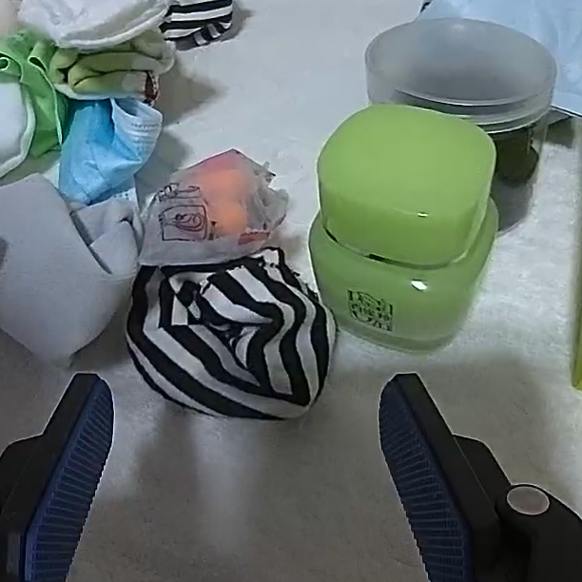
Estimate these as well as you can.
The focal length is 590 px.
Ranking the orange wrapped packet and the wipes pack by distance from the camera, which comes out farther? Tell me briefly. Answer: Probably the wipes pack.
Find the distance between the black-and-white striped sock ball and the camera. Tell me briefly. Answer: It's roughly 15.9 cm from the lens.
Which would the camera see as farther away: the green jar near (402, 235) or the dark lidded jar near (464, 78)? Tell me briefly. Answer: The farther one is the dark lidded jar.
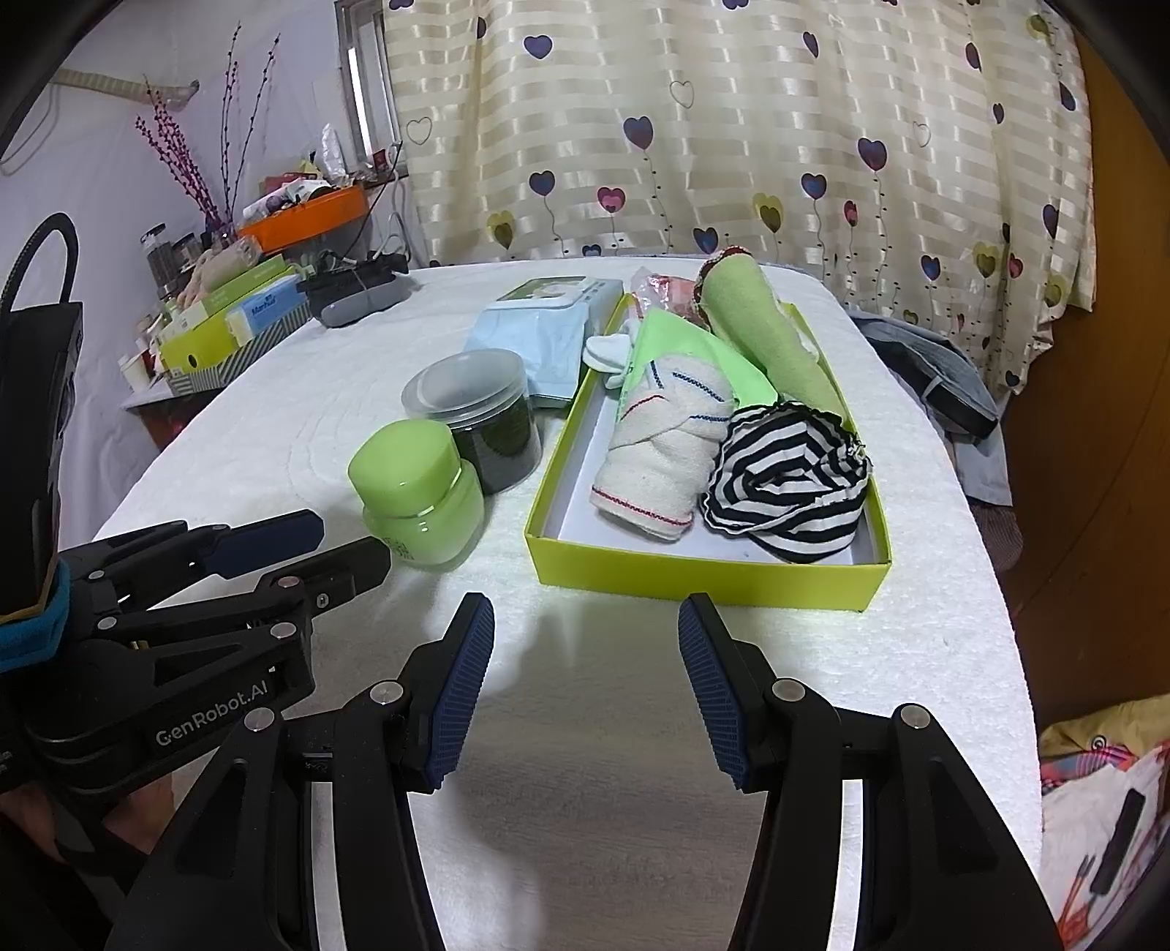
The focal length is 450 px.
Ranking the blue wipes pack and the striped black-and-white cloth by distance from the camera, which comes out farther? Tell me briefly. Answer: Probably the blue wipes pack.
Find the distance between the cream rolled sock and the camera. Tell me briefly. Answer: It's roughly 17.7 cm from the lens.
